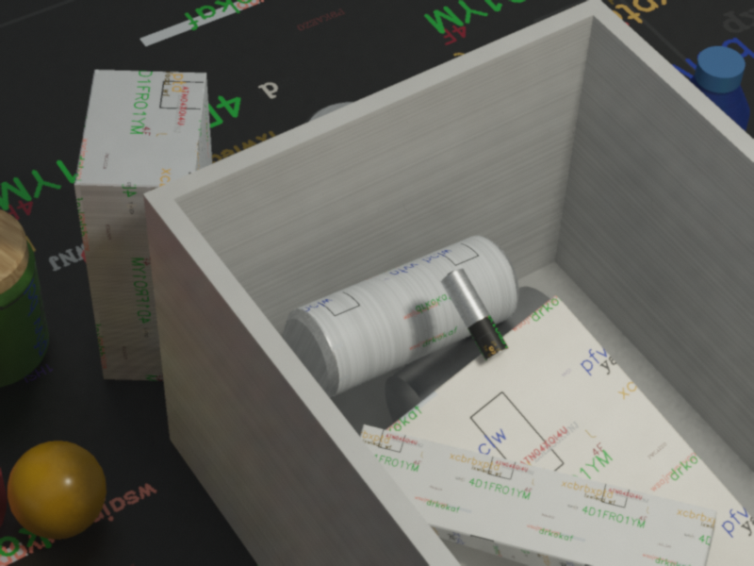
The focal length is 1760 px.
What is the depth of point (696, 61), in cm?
132.1
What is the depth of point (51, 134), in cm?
125.4
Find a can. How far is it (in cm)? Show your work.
Position in the image: (397, 315)
Endpoints: (384, 271), (422, 357)
Apparent size = sqrt((422 - 384)^2 + (357 - 271)^2) = 94 px
Actual size: about 5.3 cm
Distance = focal length * actual size / apparent size = 1760 * 5.3 / 94 = 99.2 cm
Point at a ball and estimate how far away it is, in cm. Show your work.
Position in the image: (57, 490)
Endpoints: (21, 524), (91, 454)
Apparent size = sqrt((91 - 21)^2 + (524 - 454)^2) = 99 px
Actual size: about 5.6 cm
Distance = focal length * actual size / apparent size = 1760 * 5.6 / 99 = 99.6 cm
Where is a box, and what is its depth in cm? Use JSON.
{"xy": [110, 184], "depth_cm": 97.7}
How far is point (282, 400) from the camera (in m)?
0.860
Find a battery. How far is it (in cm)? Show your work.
Position in the image: (474, 314)
Endpoints: (450, 273), (497, 354)
Apparent size = sqrt((497 - 450)^2 + (354 - 273)^2) = 94 px
Actual size: about 5.1 cm
Distance = focal length * actual size / apparent size = 1760 * 5.1 / 94 = 95.5 cm
